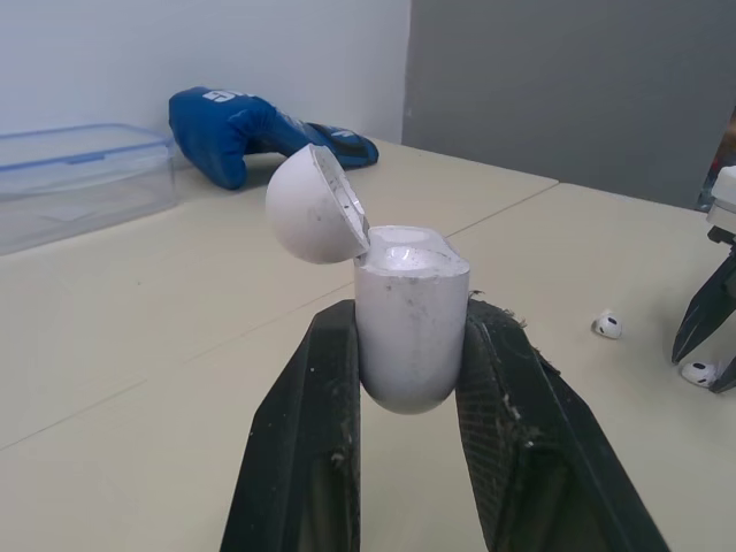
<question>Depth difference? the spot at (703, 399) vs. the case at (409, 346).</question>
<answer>17.5 centimetres.</answer>
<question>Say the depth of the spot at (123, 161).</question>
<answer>43.7 centimetres.</answer>
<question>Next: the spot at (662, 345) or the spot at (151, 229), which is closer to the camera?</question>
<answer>The spot at (662, 345).</answer>
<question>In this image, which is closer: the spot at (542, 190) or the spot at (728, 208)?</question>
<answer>The spot at (728, 208).</answer>
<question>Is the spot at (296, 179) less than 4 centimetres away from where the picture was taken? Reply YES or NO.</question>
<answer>NO.</answer>
